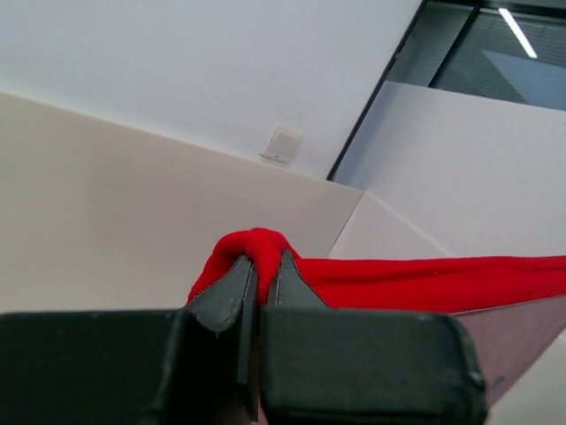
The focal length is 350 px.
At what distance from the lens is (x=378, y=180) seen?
1.022m

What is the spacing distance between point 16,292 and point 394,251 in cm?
87.0

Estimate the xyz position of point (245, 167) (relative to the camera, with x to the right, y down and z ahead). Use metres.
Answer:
(-0.083, -0.106, 0.770)

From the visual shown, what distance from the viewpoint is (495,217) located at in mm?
771

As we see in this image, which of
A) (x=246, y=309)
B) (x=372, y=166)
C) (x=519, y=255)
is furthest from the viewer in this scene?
(x=372, y=166)

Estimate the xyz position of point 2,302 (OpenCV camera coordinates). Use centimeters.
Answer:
(-53.0, 16.3, 64.9)

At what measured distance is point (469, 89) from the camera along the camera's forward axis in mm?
2825

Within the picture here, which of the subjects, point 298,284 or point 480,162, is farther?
point 480,162

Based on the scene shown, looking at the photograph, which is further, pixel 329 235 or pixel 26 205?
pixel 329 235

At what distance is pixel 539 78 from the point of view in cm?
245.0

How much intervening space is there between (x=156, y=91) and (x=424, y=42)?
318.3 cm

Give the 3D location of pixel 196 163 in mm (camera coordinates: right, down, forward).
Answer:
(-174, -105, 700)

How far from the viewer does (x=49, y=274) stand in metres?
0.665

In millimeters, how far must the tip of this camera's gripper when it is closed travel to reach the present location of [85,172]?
566

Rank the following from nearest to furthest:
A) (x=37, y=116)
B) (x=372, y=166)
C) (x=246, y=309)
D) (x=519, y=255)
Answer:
(x=246, y=309) → (x=37, y=116) → (x=519, y=255) → (x=372, y=166)

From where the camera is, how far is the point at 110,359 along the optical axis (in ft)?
0.103

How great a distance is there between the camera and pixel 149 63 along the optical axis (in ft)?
1.987

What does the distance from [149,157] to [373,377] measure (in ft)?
2.214

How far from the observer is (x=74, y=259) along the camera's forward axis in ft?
2.220

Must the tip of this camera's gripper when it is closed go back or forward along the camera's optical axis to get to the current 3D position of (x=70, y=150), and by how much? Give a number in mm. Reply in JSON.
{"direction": "forward", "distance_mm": 416}

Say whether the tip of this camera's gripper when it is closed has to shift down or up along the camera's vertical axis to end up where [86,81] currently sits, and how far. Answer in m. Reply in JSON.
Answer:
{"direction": "up", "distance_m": 0.240}

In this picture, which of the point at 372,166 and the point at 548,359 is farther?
the point at 372,166

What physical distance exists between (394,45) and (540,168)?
0.442m

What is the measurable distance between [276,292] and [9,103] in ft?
1.932

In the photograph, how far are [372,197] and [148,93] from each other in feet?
2.206

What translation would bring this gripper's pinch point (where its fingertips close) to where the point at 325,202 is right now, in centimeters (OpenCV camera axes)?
(12.6, -5.4, 82.6)

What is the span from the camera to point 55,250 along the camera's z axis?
645mm
